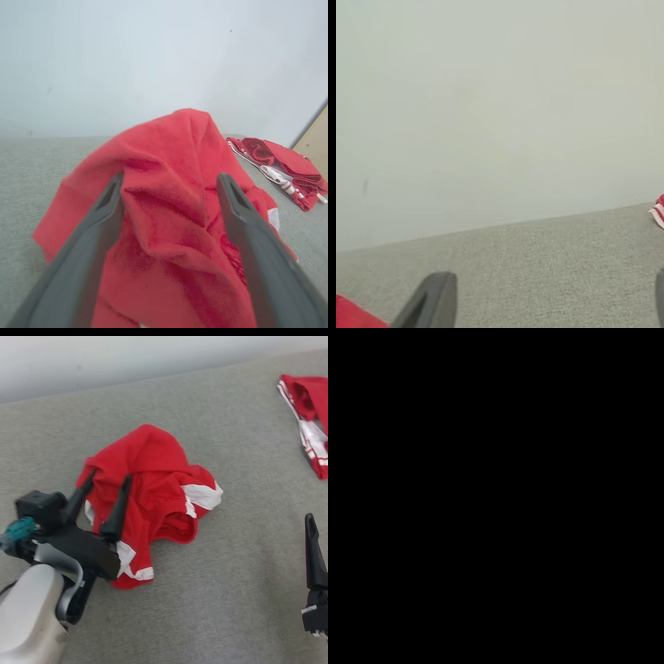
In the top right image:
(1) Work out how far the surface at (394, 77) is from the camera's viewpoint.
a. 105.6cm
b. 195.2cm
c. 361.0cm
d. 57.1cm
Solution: d. 57.1cm
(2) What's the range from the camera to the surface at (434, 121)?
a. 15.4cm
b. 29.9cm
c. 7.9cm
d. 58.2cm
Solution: d. 58.2cm
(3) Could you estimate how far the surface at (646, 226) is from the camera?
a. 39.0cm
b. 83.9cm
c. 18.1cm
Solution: a. 39.0cm
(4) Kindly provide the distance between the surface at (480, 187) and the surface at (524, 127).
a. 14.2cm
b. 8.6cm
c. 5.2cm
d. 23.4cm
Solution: b. 8.6cm
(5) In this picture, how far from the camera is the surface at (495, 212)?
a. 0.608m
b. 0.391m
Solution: a. 0.608m
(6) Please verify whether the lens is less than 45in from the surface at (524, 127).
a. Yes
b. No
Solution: a. Yes
